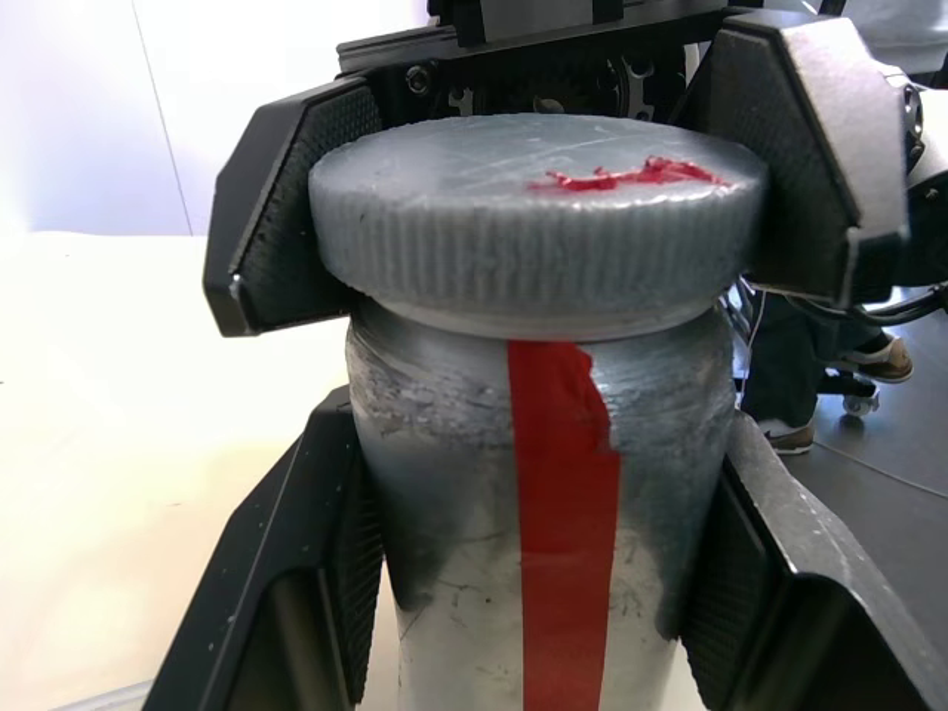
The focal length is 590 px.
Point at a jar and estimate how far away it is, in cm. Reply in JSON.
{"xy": [542, 504], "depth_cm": 6.0}
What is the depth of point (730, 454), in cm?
7.0
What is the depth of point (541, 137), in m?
0.068
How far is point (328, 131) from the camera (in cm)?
7.1
